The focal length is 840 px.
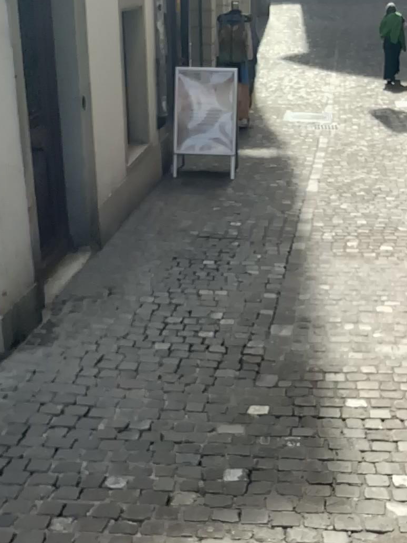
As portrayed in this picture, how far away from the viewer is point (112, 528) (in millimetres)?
2813

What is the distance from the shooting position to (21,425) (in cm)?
357

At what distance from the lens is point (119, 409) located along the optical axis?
12.3 ft

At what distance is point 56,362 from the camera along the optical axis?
4239 millimetres

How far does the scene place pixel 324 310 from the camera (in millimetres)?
4944

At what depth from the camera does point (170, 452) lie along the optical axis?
335cm

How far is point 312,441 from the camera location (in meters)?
3.44
